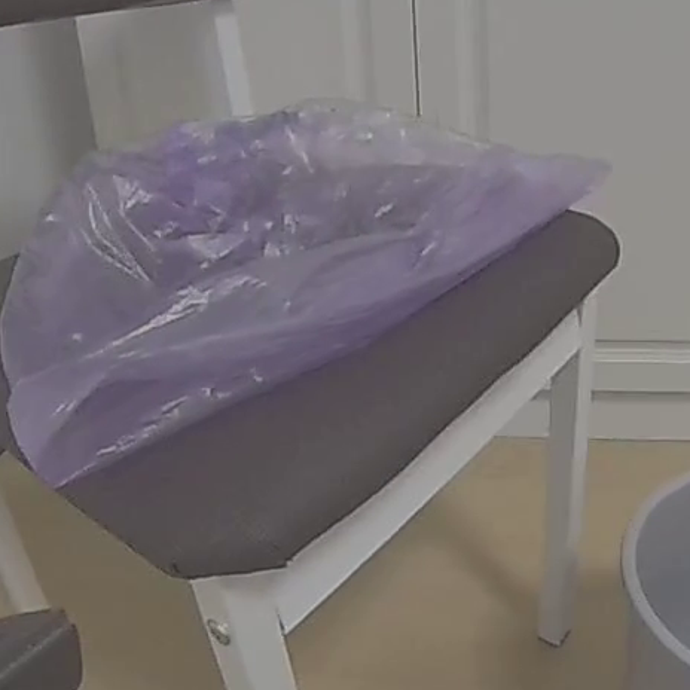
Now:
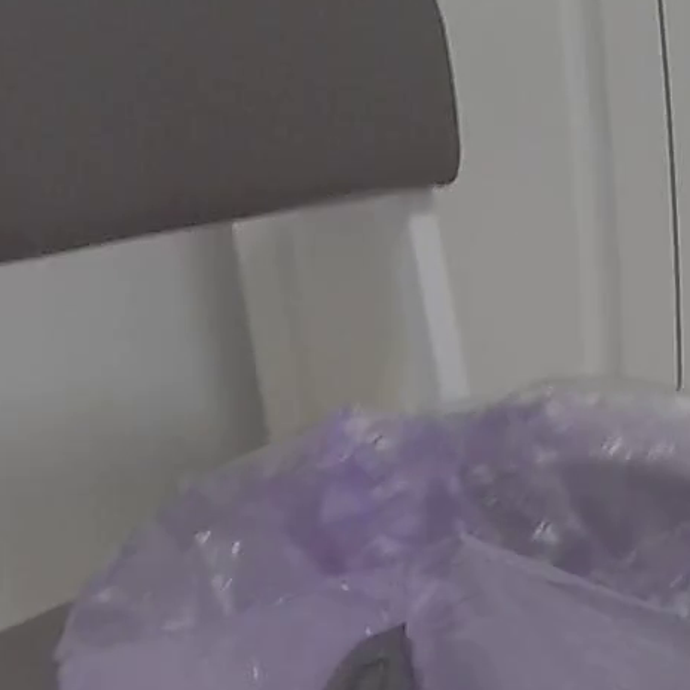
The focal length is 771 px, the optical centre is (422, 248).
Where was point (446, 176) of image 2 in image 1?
out of view
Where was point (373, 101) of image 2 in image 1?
out of view
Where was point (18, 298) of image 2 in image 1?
out of view
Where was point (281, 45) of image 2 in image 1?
out of view
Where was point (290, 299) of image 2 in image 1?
[125, 93]
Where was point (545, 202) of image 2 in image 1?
[319, 13]
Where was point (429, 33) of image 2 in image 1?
out of view
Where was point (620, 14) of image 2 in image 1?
out of view
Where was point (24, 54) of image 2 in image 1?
out of view
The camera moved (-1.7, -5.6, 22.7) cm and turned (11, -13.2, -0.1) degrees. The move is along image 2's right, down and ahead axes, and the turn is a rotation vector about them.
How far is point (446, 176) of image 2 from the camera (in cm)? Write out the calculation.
In image 1: out of view, so can't triangulate
Depth ≈ 50.9 cm
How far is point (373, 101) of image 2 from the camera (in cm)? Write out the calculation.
In image 1: out of view, so can't triangulate
Depth ≈ 46.0 cm
